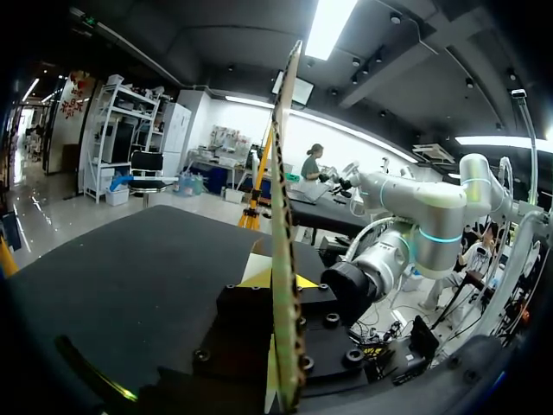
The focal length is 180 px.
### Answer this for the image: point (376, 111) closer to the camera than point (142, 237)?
Nope.

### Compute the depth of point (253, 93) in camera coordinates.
4.08 meters.

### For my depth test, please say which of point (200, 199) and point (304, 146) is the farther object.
Point (304, 146).

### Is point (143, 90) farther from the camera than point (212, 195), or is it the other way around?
Point (212, 195).

